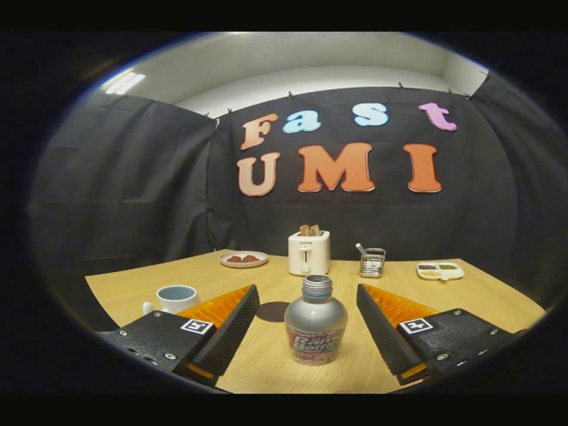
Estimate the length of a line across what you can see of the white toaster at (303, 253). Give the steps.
Real size ≈ 13.5 cm
Edges: (288, 253), (329, 253)
Size in the image = 329 - 288 = 41 px
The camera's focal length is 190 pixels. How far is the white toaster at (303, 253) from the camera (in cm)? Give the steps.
Depth = focal length × real size / size in the image = 190 × 13.5 / 41 = 62.6 cm
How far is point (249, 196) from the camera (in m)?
1.090
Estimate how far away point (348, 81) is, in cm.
90.6
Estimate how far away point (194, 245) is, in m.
0.963
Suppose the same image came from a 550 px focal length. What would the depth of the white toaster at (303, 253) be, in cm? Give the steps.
Depth = focal length × real size / size in the image = 550 × 13.5 / 41 = 181.1 cm
